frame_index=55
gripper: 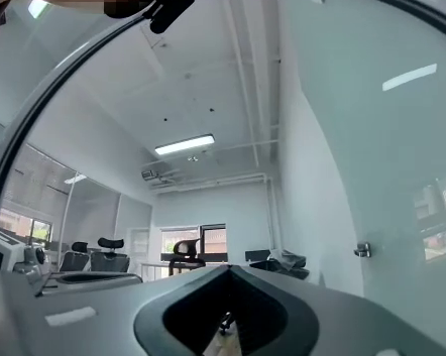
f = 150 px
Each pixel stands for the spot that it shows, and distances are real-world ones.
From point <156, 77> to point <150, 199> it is 11 ft.
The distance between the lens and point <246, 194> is 13 ft.
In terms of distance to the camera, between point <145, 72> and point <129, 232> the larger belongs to point <129, 232>.
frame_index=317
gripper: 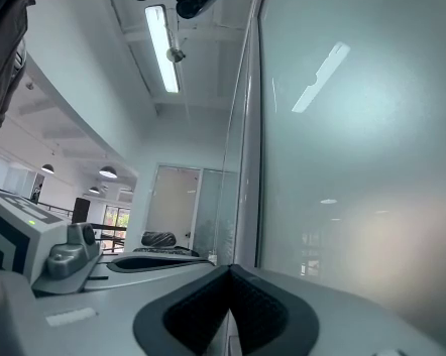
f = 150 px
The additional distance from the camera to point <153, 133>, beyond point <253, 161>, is 10 ft.
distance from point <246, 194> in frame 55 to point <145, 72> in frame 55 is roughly 11 ft
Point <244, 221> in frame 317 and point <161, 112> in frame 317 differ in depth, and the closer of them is point <244, 221> in frame 317.
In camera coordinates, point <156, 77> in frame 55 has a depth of 7 ft.
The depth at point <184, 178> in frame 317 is 10 ft.
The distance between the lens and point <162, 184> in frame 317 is 10 ft.
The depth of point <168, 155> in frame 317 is 11 ft.
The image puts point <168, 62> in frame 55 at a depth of 7 ft.
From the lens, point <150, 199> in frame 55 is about 14 ft away.
